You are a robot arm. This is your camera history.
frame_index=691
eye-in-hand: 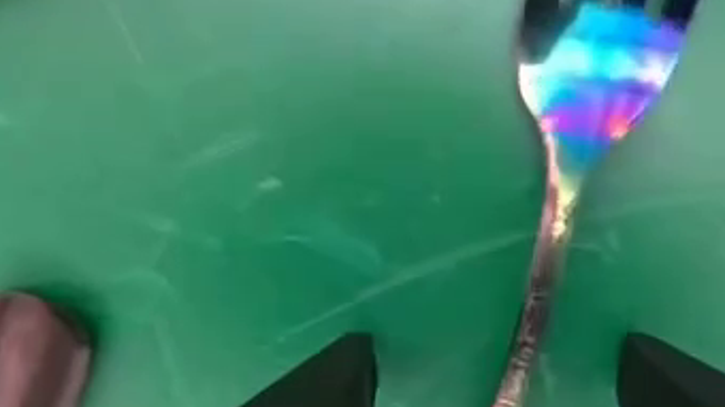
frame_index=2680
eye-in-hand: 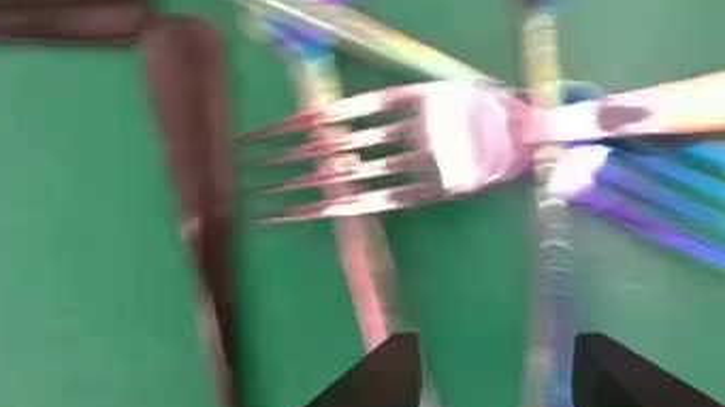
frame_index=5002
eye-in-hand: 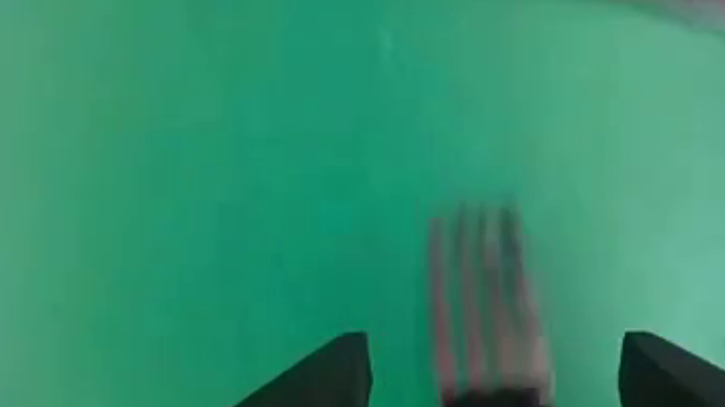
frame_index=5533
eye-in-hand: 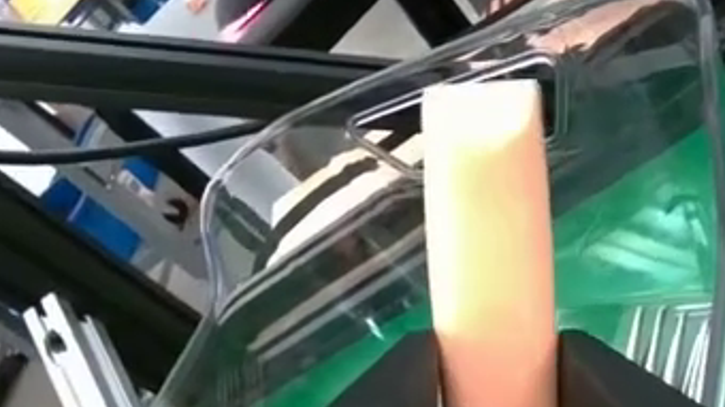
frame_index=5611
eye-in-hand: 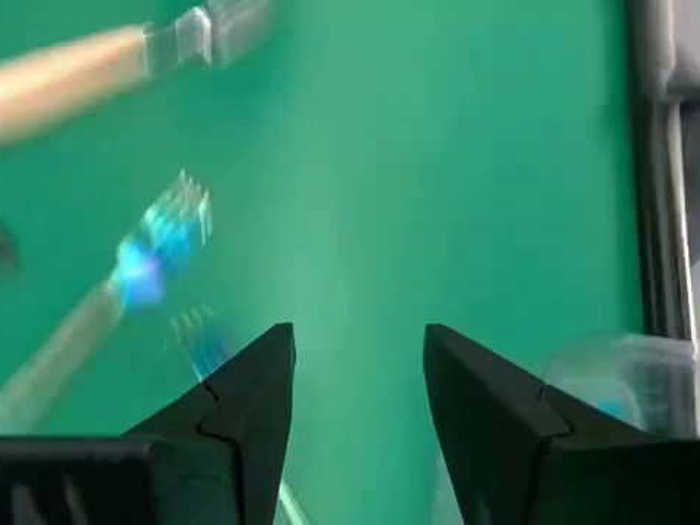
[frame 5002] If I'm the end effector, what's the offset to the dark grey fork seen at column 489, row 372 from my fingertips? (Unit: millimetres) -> right: 6, down: 35, forward: 55
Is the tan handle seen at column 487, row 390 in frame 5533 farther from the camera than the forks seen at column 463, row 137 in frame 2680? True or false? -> false
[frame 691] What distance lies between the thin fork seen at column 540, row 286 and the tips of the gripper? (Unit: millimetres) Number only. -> 15
